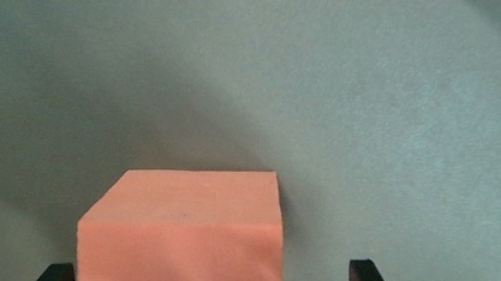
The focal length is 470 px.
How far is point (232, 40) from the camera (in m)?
0.187
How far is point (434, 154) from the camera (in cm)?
19.1
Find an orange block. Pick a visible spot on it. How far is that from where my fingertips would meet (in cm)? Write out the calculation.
Where the fingertips would meet: at (213, 267), depth ≈ 16.4 cm
Orange block: at (182, 246), depth ≈ 13.1 cm
Ahead = object depth - fingertip depth = 13.1 - 16.4 = -3.3 cm
Right of the fingertips ≈ -0.7 cm
Down from the fingertips ≈ -1.8 cm
Distance = sqrt(ahead^2 + right^2 + down^2) = sqrt((-3.3)^2 + (-0.7)^2 + (-1.8)^2) = 3.8 cm
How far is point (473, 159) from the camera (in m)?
0.191
